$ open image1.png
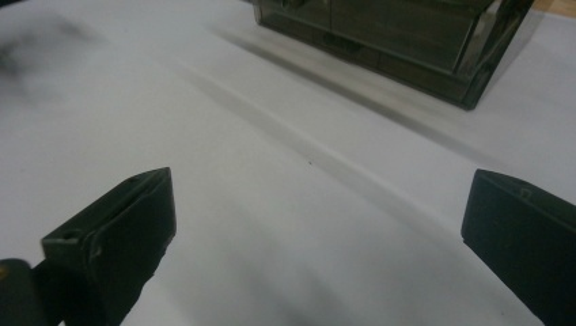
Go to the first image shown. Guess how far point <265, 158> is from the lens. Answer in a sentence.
Its depth is about 20.5 cm.
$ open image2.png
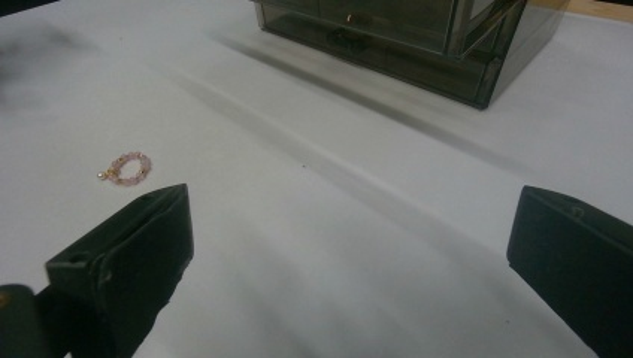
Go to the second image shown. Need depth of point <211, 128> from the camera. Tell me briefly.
Depth: 22.9 cm.
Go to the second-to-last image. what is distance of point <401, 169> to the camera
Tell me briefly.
Close to 19.0 cm.
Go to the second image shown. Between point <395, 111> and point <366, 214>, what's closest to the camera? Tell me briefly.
Point <366, 214>.
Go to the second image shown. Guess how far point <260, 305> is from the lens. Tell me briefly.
14.2 cm from the camera.
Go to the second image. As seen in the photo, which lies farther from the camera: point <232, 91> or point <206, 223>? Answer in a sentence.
Point <232, 91> is further away.
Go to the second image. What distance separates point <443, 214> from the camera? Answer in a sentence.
The camera is 16.5 cm from point <443, 214>.
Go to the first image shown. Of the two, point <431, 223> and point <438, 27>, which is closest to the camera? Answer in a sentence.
It looks like point <438, 27> is nearer.
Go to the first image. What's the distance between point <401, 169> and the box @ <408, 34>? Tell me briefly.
Somewhere around 8.3 cm.
